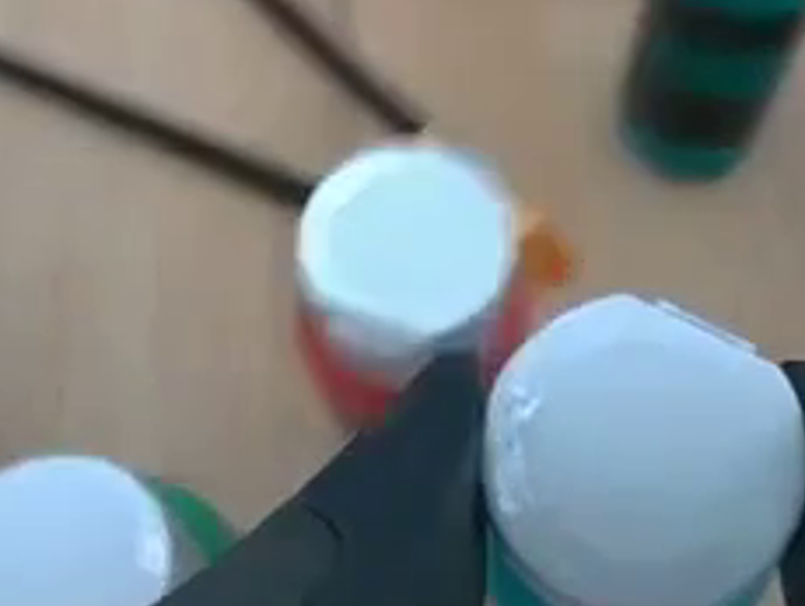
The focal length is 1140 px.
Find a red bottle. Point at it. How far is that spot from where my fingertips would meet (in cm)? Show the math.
Where the fingertips would meet: pixel (655, 471), depth ≈ 10.9 cm
Red bottle: pixel (407, 232), depth ≈ 14.2 cm
Ahead = object depth - fingertip depth = 14.2 - 10.9 = 3.3 cm
Right of the fingertips ≈ -2.8 cm
Down from the fingertips ≈ -2.4 cm
Total distance = √(ahead² + right² + down²) = √(3.3² + (-2.8)² + (-2.4)²) = 4.9 cm
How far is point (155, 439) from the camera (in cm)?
22.8
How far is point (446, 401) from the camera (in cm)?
9.3
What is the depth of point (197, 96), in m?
0.26
